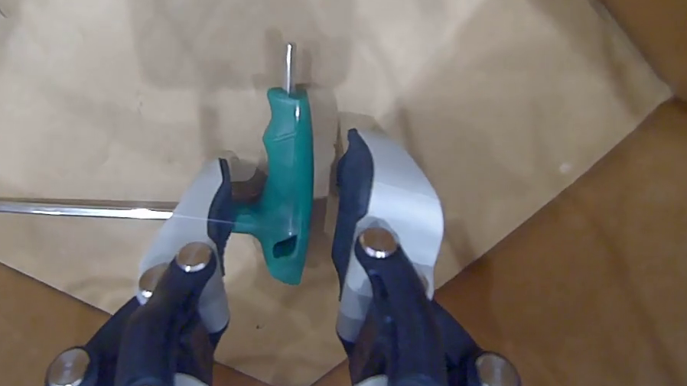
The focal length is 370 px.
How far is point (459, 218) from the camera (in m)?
0.149
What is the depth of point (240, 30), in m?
0.113
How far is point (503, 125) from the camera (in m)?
0.128
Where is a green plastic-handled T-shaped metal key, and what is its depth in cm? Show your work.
Position in the image: (278, 219)
Endpoints: (268, 268), (290, 43)
Span in pixels = √((290 − 268)² + (268 − 43)²) = 226 px
Real span ≈ 7.5 cm
Distance = focal length × real span ÷ span in pixels = 370 × 7.5 ÷ 226 = 12.3 cm
